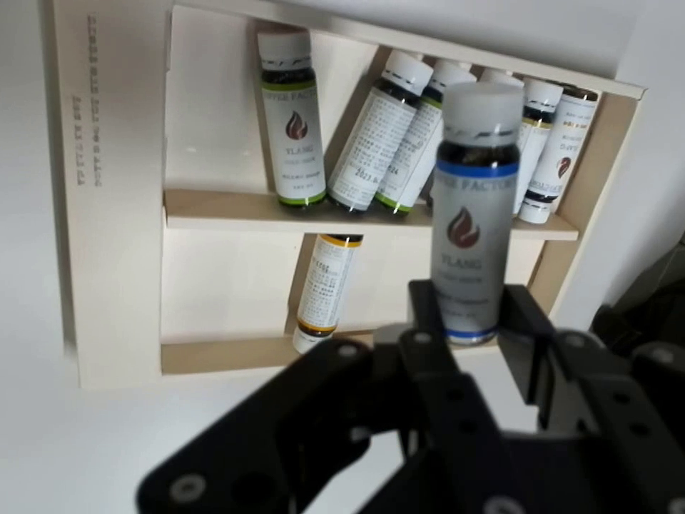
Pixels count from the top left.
Prompt: Which lies at the greater depth: the bottle at [472, 207] or point [183, 92]?
Response: Point [183, 92]

Prompt: Say the depth of the tan tray at [117, 214].
Response: 22.4cm

Prompt: Depth reading at point [539, 471]?
Response: 8.6cm

Prompt: closer to camera: point [386, 243] or point [678, 457]?
Response: Point [678, 457]

Prompt: Point [581, 457] is how far from the camera?
Response: 8.9cm

Prompt: Point [224, 300] is less than 12cm from camera, true? True or false?
Response: False

Prompt: What's the depth to point [485, 102]?
Response: 13.2cm

